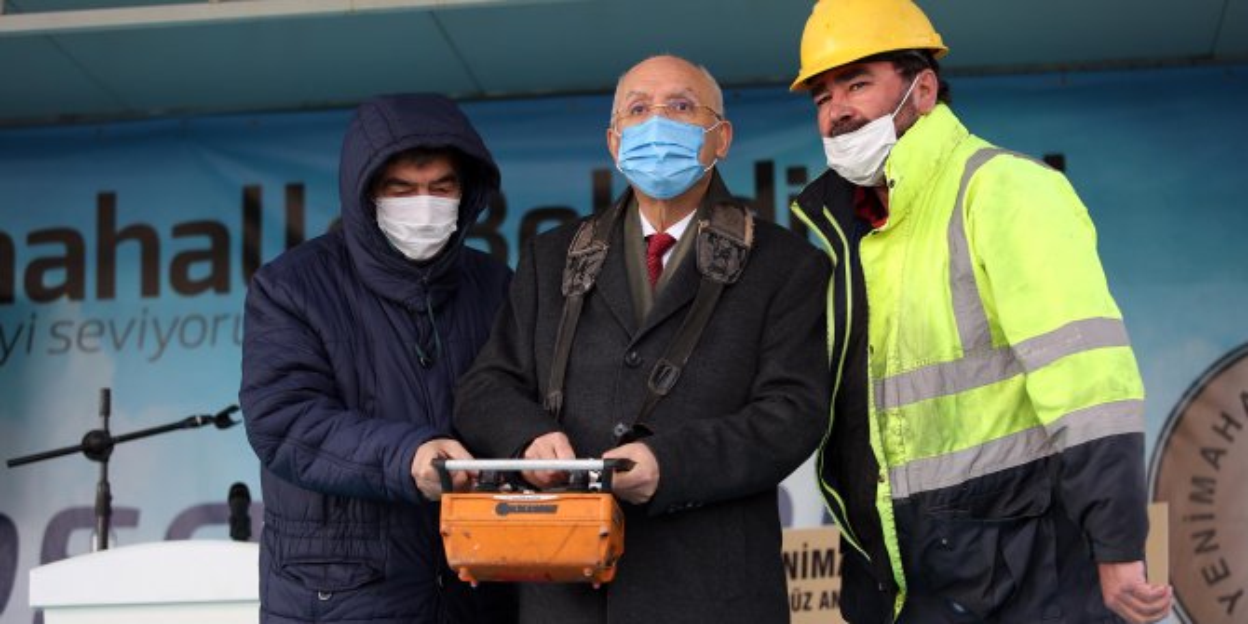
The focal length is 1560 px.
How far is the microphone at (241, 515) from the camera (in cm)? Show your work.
Edges: (239, 482), (240, 542)
True size across the line of sight ~ 20.4 cm
Apparent size = sqrt((240 - 239)**2 + (542 - 482)**2) = 60 px
Distance from the camera = focal length * true size / apparent size = 1560 * 20.4 / 60 = 530.4 cm
